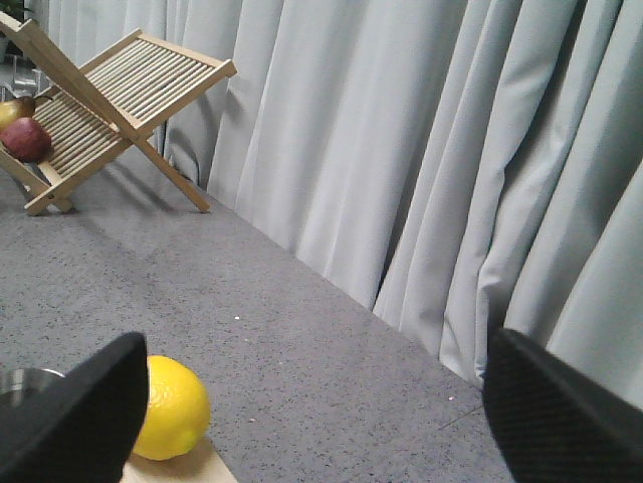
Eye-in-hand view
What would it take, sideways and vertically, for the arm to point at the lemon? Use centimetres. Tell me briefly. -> Jog 9.8 centimeters left and 16.4 centimeters down.
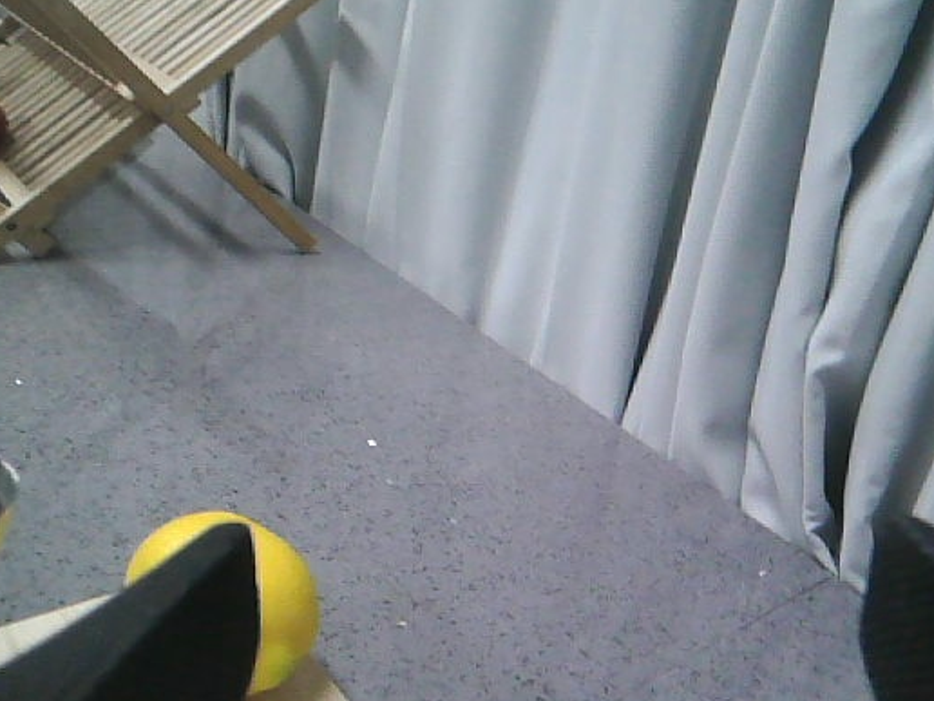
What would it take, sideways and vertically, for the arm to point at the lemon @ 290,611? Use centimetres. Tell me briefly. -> Jog 10.8 centimeters left and 14.7 centimeters down.
